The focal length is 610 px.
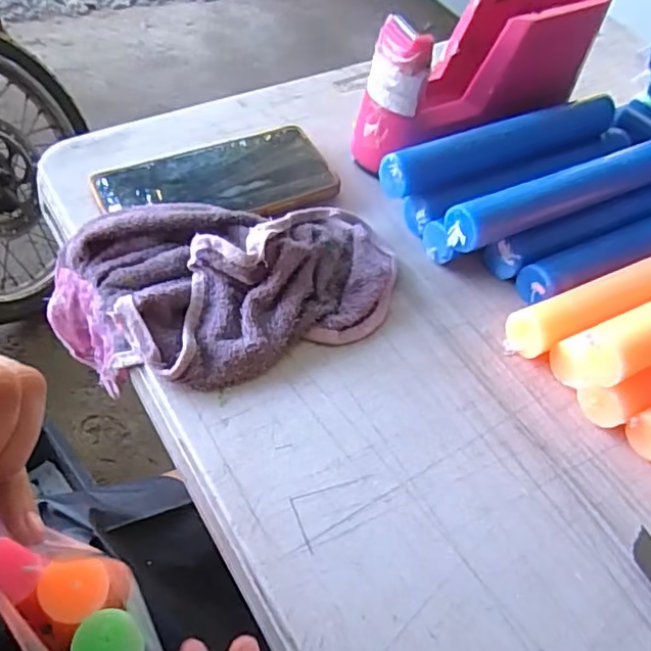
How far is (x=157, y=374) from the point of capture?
0.34 meters

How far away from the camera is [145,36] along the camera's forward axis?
6.262 feet

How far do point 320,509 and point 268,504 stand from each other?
0.03 meters

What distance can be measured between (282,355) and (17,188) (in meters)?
0.99

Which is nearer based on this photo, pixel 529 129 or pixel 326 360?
pixel 326 360

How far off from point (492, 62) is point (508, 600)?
355mm

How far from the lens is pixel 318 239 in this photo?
389mm

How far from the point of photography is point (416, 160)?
1.389 ft

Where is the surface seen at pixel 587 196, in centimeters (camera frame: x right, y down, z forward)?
(17.4, -8.3, 43.3)

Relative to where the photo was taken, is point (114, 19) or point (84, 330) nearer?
point (84, 330)

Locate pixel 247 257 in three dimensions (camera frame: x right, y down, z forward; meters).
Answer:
(-0.045, -0.038, 0.352)

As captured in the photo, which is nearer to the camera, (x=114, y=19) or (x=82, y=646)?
(x=82, y=646)

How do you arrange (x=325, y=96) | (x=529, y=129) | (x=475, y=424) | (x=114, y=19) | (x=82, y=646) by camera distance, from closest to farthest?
(x=82, y=646)
(x=475, y=424)
(x=529, y=129)
(x=325, y=96)
(x=114, y=19)

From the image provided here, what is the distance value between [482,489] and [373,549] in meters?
0.07

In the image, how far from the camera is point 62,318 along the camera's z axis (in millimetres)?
407

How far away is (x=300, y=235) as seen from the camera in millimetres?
382

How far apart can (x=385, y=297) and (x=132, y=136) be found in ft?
0.80

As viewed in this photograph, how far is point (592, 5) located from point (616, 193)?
0.428 feet

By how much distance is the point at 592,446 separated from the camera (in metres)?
0.35

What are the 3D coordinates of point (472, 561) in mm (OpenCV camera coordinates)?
(74, 119, 300)

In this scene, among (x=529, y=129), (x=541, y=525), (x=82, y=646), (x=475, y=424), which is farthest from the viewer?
(x=529, y=129)

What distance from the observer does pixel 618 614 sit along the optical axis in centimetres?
29.3

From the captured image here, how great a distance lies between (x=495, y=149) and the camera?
0.45m
